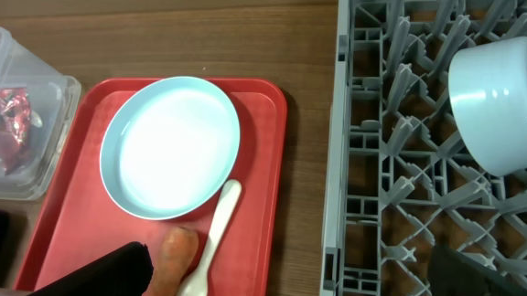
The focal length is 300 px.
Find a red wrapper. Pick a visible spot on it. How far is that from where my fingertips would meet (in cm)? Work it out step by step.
Where the fingertips would meet: pixel (286, 258), depth ≈ 9.5 cm
Red wrapper: pixel (14, 110), depth ≈ 40.3 cm
Ahead = object depth - fingertip depth = 40.3 - 9.5 = 30.8 cm
Right of the fingertips ≈ -37.4 cm
Down from the fingertips ≈ -8.9 cm
Straight-line distance = √(ahead² + right² + down²) = √(30.8² + (-37.4)² + (-8.9)²) = 49.3 cm
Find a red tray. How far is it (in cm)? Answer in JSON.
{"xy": [85, 227], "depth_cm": 36.5}
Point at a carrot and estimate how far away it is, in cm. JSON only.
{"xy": [178, 249], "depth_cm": 29.8}
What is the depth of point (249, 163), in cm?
35.4
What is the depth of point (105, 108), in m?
0.421
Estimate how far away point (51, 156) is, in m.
0.403
